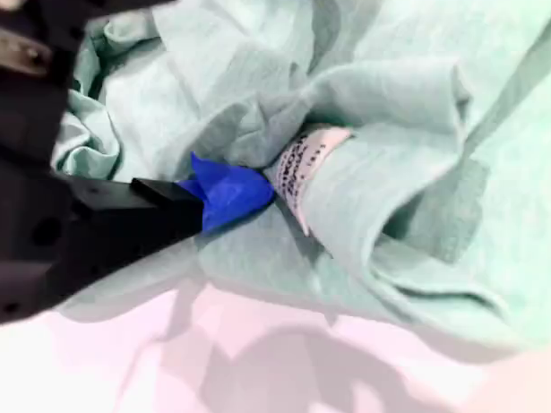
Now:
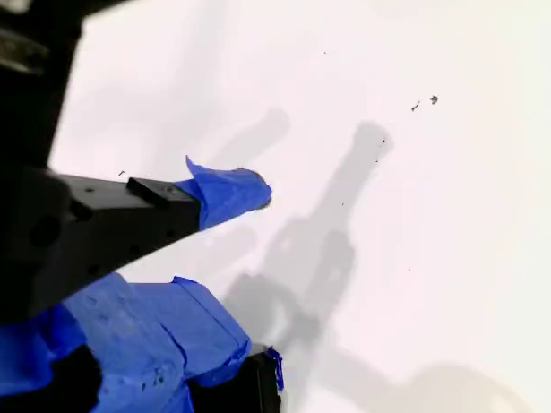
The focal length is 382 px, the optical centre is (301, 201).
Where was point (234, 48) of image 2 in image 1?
[94, 343]
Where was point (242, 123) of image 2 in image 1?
out of view
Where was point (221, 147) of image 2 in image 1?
out of view
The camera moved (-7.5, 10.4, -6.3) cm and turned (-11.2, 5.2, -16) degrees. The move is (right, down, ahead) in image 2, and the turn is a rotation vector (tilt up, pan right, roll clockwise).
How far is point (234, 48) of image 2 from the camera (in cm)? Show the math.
Same point in image 1: (94, 343)
Lens distortion: too large to triangulate
Depth by eye: about 23.0 cm
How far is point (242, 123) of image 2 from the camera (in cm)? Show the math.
Same point in image 1: out of view, so can't triangulate
Depth by eye: about 21.5 cm
